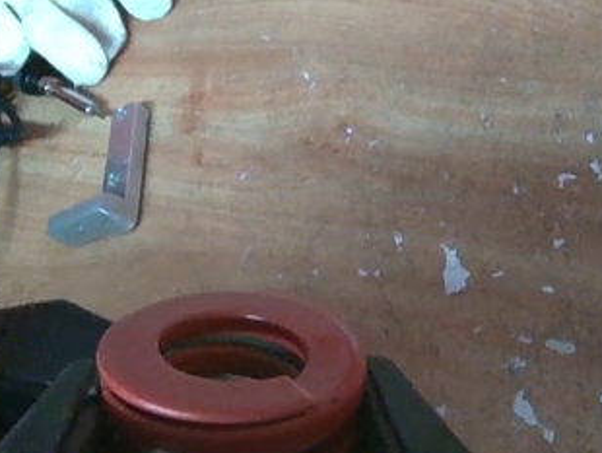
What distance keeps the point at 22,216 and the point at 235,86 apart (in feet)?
0.49

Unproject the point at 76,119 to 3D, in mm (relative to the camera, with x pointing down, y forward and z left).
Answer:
(-62, 424, 130)

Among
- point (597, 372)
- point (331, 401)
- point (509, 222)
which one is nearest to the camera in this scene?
point (331, 401)

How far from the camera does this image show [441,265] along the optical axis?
27.9 centimetres

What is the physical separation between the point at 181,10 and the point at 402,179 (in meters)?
0.19

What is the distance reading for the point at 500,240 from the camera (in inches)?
10.67

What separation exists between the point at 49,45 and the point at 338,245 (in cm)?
22.7

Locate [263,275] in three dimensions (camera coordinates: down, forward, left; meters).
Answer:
(0.019, 0.317, 0.016)

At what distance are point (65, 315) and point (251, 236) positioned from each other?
0.20m

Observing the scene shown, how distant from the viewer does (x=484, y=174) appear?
28.3 cm

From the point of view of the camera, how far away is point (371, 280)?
0.29 m

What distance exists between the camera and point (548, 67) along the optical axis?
0.28m

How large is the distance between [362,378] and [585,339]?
179 mm

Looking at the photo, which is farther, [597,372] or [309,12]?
[309,12]

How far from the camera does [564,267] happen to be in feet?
0.84

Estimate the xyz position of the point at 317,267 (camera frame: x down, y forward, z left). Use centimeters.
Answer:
(1.5, 30.5, -0.6)

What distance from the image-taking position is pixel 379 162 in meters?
0.31

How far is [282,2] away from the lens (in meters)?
0.37

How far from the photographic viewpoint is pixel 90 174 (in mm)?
399

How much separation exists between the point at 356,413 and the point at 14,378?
62mm

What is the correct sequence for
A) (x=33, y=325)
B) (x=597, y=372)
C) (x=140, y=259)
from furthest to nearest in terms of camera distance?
(x=140, y=259), (x=597, y=372), (x=33, y=325)

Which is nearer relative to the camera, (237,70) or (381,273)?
(381,273)

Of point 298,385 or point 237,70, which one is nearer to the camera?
point 298,385
